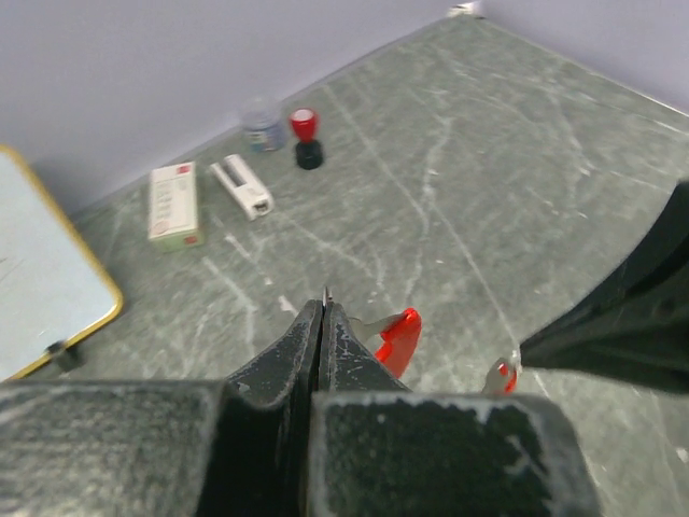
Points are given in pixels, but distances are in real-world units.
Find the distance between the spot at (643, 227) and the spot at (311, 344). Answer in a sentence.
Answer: A straight line from the spot at (643, 227) to the spot at (311, 344) would be 530 millimetres long.
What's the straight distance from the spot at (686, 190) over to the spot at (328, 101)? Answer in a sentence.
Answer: The spot at (328, 101) lies at a distance from the spot at (686, 190) of about 547 millimetres.
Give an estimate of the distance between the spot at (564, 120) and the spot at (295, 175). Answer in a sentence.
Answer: The 3D distance between the spot at (564, 120) and the spot at (295, 175) comes to 392 millimetres.
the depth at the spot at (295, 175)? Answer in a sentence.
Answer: Along the camera's viewing axis, the spot at (295, 175) is 569 millimetres out.
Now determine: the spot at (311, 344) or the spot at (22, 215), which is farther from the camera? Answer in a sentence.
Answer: Depth comparison of the spot at (311, 344) and the spot at (22, 215): the farther is the spot at (22, 215).
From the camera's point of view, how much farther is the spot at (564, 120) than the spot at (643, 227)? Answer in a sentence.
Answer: Measured from the camera, the spot at (564, 120) sits behind the spot at (643, 227) by 110 millimetres.
